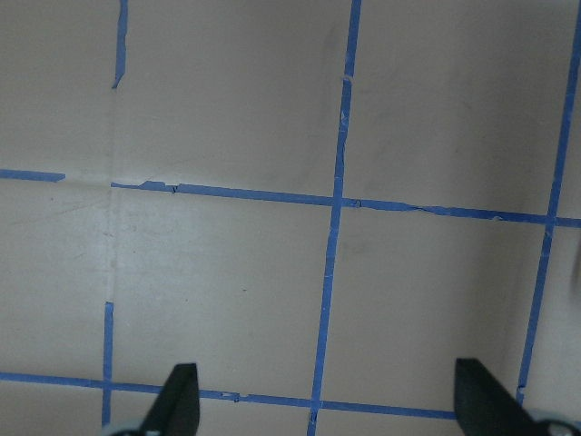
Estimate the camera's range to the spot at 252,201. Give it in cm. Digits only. 47
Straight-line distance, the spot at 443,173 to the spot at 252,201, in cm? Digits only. 21
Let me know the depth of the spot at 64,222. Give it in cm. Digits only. 47
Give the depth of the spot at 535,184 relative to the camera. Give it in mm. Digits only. 464
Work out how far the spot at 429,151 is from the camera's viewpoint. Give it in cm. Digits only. 46
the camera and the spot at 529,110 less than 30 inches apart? yes
